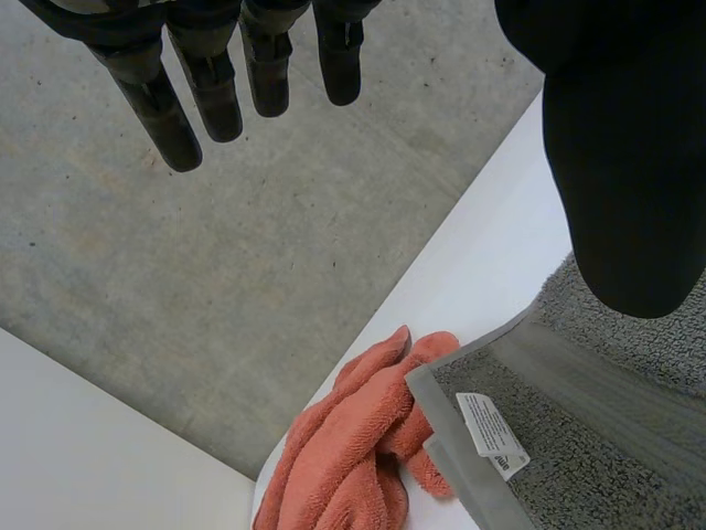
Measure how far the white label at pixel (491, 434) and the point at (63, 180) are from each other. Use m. Roughly 0.652 m.
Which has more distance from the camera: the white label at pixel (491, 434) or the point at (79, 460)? Looks like the point at (79, 460).
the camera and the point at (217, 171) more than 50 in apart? no
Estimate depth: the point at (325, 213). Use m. 0.670 m.
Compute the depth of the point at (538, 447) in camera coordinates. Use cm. 23.1 cm.
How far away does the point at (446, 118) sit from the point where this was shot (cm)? I'd estimate 68.1 cm.
